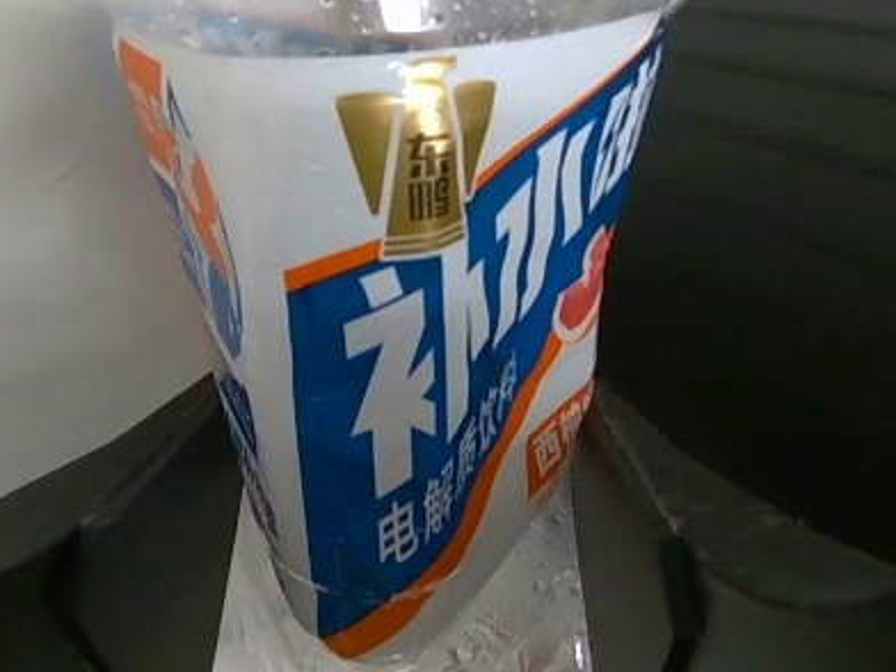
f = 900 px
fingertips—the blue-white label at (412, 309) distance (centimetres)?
5.9 centimeters
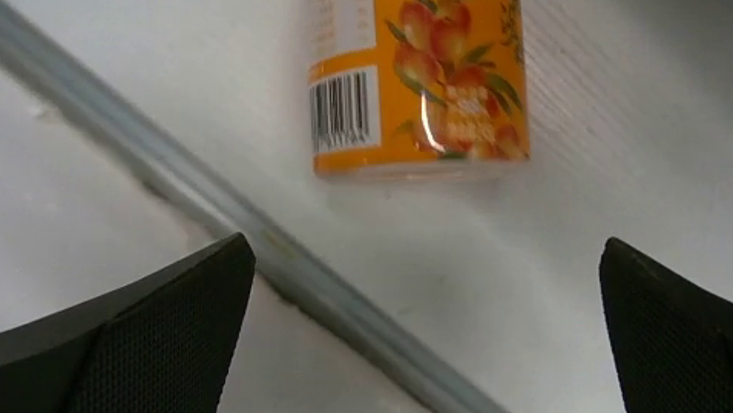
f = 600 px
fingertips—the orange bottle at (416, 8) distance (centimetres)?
6.0 centimeters
